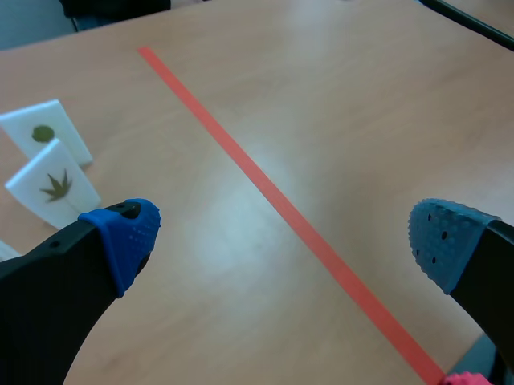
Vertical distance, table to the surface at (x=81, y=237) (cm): 23.3
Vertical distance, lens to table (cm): 30.4
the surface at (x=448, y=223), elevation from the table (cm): 23.0
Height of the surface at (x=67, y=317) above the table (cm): 22.5
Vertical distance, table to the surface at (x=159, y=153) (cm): 0.0
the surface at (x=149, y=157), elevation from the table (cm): 0.0
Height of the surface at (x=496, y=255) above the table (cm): 23.7
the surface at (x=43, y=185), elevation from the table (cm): 7.1
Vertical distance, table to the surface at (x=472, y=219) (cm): 23.7
